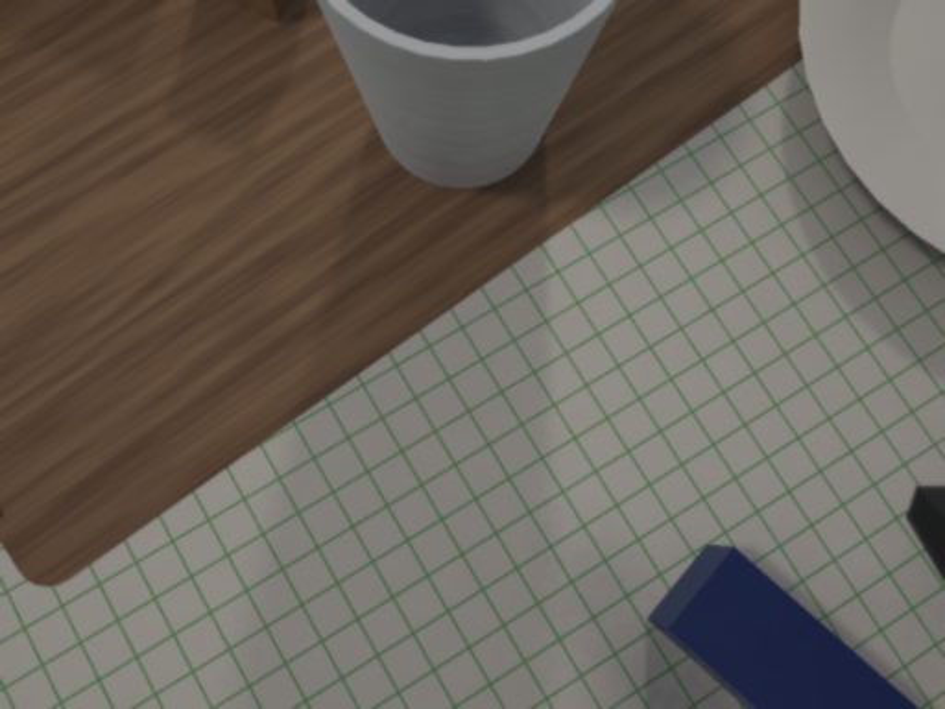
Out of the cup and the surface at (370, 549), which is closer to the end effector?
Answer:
The cup.
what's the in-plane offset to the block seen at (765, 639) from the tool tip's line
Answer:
Right 0.084 metres, then down 0.124 metres.
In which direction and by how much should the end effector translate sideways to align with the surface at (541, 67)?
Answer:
Right 0.019 metres.
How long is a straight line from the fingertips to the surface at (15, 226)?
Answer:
0.245 metres.
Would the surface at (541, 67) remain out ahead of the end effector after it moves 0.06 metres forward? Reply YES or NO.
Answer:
YES.
